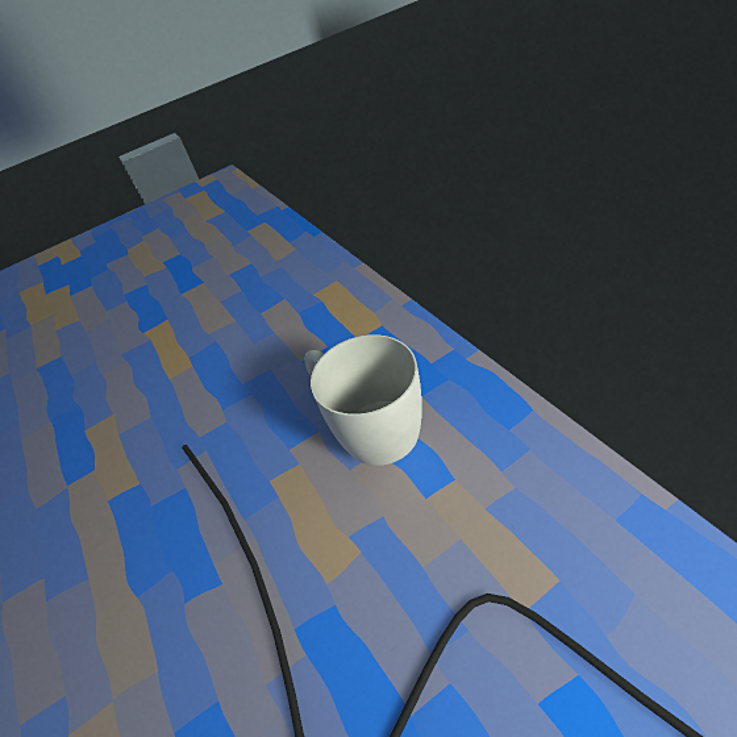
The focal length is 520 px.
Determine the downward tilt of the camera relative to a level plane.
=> ~45 degrees.
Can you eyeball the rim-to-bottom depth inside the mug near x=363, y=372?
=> ~7.8 cm.
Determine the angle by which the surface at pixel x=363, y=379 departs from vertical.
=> ~7 degrees.
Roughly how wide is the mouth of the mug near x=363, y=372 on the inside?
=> ~8.4 cm.
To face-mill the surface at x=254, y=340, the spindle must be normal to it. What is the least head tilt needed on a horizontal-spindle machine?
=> ~90 degrees.
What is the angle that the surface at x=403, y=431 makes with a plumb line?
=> ~5 degrees.
